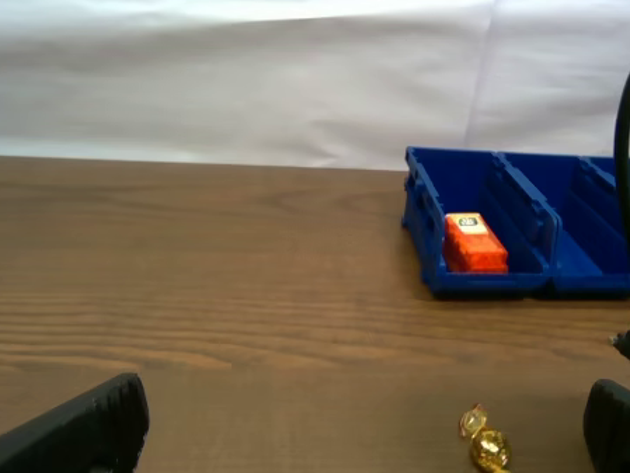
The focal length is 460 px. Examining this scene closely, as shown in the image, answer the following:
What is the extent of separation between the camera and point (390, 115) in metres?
0.58

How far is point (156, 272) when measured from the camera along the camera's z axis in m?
0.42

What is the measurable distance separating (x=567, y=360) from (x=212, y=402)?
259mm

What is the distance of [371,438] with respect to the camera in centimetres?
27.5

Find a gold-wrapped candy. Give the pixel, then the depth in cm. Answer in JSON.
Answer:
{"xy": [486, 445], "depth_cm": 25.7}

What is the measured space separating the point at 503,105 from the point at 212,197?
38.3 cm

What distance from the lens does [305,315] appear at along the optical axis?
1.215 feet

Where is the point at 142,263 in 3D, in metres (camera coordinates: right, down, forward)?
(-0.155, 0.024, 0.426)

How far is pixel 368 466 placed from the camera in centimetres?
26.0

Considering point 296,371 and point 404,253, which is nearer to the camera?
point 296,371

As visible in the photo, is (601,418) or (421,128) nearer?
(601,418)

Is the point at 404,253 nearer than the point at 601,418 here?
No

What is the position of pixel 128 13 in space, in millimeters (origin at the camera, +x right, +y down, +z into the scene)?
(-210, -253, 535)

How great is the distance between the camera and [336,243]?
462mm

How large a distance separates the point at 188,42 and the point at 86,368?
389 mm

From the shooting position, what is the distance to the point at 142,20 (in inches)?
21.17

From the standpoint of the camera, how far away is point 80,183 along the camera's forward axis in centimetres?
56.1

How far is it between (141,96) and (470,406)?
515mm
